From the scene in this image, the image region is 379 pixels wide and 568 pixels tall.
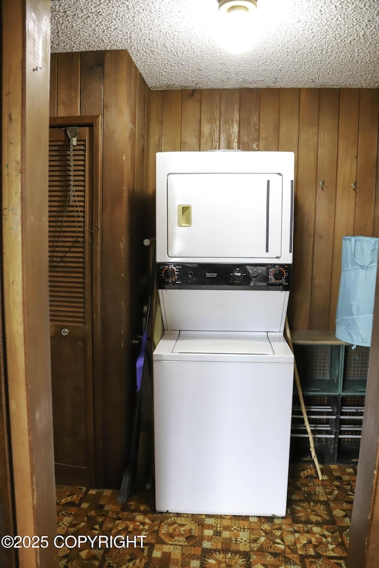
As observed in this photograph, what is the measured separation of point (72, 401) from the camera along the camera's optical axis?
2.39 meters

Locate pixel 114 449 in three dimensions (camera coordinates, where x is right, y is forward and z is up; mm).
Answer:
(-403, 2385, -890)

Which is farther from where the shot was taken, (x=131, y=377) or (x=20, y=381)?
(x=131, y=377)

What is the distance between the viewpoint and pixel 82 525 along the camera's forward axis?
6.91ft

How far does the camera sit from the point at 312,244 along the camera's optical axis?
9.06 feet

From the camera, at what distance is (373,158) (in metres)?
2.68

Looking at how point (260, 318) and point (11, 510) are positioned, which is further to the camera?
point (260, 318)

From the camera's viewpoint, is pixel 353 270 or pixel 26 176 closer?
pixel 26 176

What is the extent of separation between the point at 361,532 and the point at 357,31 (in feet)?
6.26

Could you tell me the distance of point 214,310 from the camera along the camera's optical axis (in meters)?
2.35

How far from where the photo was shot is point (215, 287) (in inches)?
89.4

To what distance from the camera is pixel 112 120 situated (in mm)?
2193

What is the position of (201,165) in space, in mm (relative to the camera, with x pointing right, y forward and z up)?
(60, 2199, 589)

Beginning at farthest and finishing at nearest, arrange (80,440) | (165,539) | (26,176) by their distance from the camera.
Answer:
(80,440), (165,539), (26,176)

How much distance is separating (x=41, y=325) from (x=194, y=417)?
1.13m

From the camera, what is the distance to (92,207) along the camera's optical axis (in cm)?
226

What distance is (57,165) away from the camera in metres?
2.27

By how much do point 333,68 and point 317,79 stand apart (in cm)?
17

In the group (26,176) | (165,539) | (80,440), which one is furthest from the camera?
(80,440)

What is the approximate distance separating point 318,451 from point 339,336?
3.12 ft

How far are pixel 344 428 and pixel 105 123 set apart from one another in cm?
224

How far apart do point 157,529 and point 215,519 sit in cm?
28

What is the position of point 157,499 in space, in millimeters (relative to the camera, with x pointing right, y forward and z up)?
(-160, 2197, -1066)
